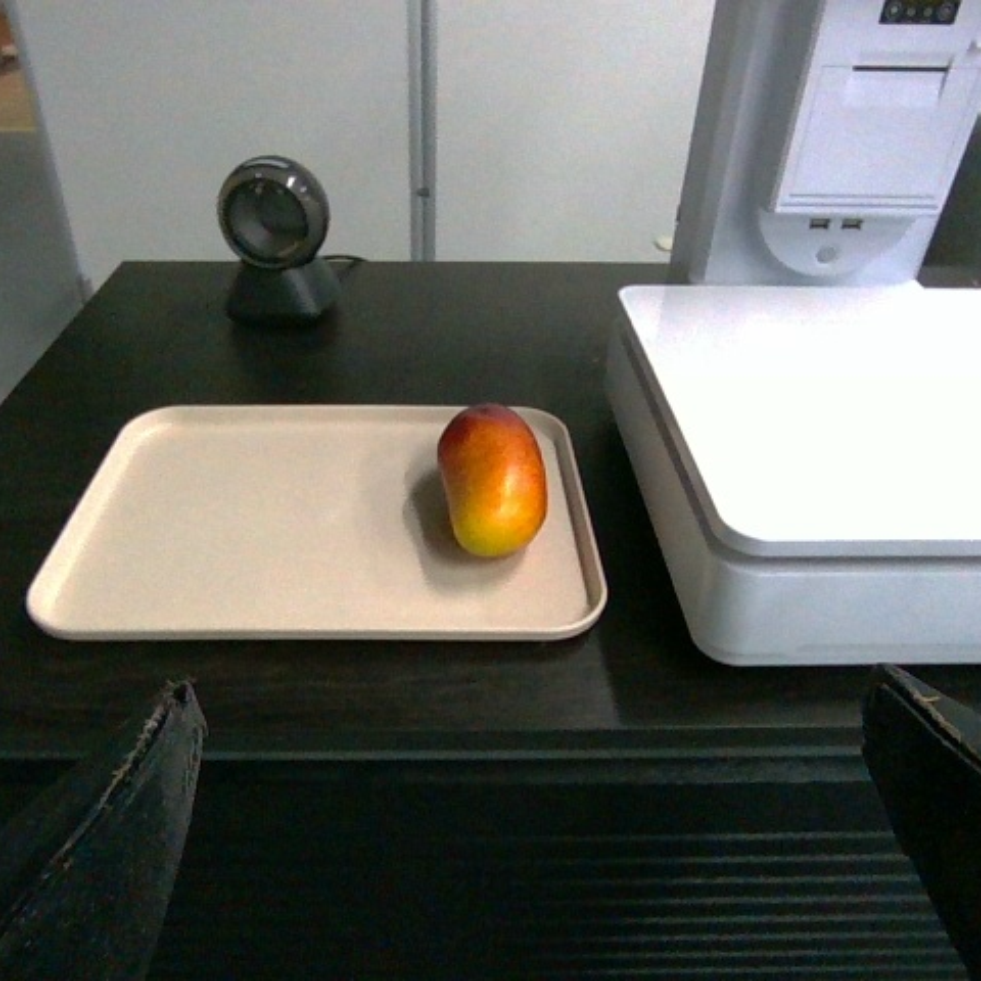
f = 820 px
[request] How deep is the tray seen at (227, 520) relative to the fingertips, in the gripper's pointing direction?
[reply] 13.5 in
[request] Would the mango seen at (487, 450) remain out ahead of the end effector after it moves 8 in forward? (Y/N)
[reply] Y
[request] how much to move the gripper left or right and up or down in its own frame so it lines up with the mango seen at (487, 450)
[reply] 0.4 in to the right; 5.3 in down
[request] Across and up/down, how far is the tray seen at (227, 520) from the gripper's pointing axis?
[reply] 5.6 in to the left; 7.3 in down
